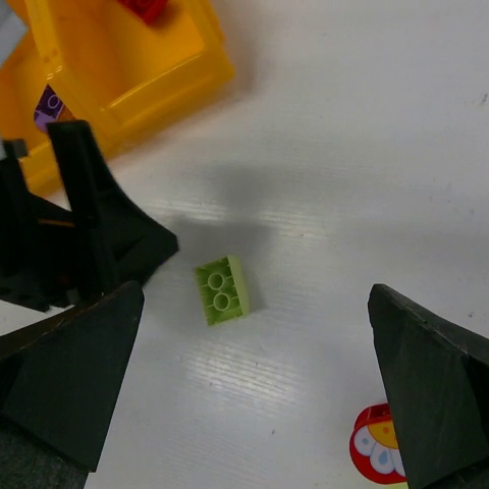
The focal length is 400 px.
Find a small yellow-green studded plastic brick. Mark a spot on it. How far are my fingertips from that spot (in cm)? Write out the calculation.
Where the fingertips would meet: at (253, 292), depth ≈ 14.9 cm
Small yellow-green studded plastic brick: at (222, 287), depth ≈ 29.8 cm
Forward = object depth - fingertip depth = 29.8 - 14.9 = 14.9 cm
Right of the fingertips ≈ -2.8 cm
Down from the fingertips ≈ 1.5 cm
Straight-line distance = √(forward² + right² + down²) = √(14.9² + (-2.8)² + 1.5²) = 15.2 cm
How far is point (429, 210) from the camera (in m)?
0.28
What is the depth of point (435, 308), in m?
0.27
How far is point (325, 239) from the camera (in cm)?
30.1
